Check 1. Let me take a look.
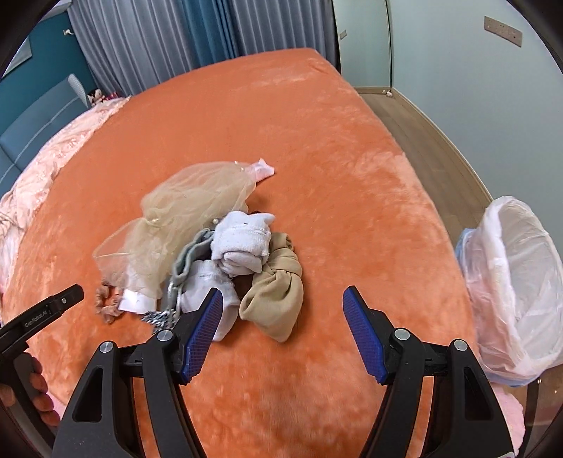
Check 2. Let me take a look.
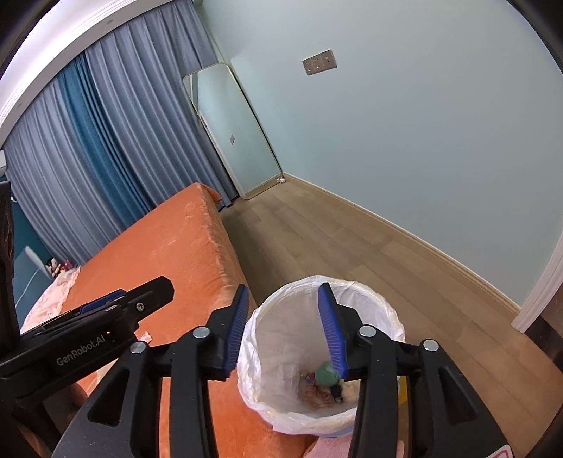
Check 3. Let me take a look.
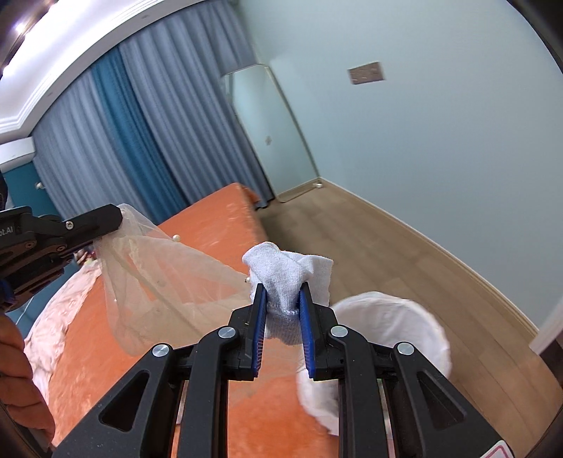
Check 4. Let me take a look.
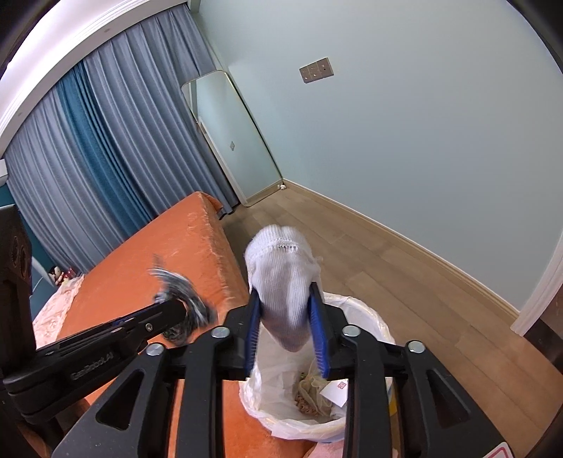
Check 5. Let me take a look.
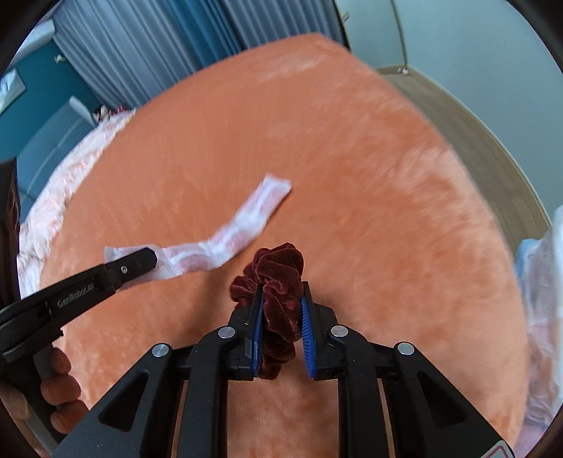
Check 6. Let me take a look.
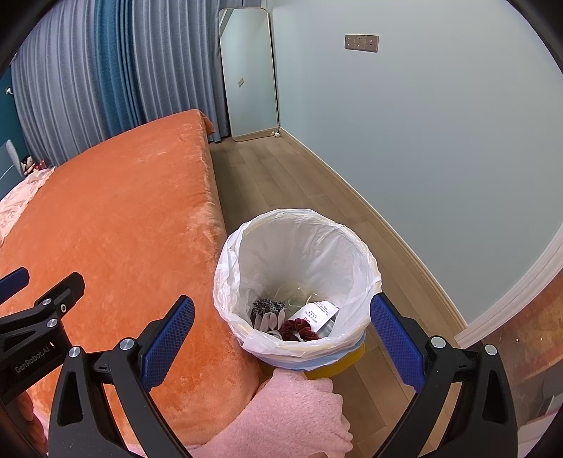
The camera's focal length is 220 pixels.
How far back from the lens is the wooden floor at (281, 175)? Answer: 1.474 m
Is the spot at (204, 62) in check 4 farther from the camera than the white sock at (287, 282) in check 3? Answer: yes
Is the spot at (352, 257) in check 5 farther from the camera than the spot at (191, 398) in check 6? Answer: no
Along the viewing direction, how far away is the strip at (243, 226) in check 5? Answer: 0.231 m
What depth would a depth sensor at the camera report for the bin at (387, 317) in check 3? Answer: 0.377 m
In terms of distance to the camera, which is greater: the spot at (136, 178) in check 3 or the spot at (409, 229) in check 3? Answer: the spot at (136, 178) in check 3
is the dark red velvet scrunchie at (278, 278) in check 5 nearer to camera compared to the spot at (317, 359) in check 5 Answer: no
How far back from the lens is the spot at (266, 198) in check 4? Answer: 2.177 m
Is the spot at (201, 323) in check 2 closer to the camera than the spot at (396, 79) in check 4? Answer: yes
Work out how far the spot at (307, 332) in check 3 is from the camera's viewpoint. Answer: 0.080 m
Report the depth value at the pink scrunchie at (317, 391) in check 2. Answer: 0.397 m
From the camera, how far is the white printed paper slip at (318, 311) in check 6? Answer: 0.449 m
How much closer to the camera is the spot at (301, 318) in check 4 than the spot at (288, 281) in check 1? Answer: 0.067 m
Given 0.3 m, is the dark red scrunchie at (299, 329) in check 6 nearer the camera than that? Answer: no
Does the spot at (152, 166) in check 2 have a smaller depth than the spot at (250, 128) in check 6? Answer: yes
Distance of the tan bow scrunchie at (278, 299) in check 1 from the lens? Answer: 0.167 m
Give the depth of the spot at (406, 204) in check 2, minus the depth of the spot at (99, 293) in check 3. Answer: -0.165 m
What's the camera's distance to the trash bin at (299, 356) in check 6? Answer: 0.228 m
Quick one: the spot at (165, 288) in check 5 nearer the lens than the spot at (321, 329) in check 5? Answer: no
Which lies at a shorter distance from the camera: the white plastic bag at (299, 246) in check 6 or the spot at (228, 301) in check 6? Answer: the spot at (228, 301) in check 6
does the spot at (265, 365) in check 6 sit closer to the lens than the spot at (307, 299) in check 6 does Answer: yes
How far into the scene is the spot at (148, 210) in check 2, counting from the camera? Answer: 1.838 m
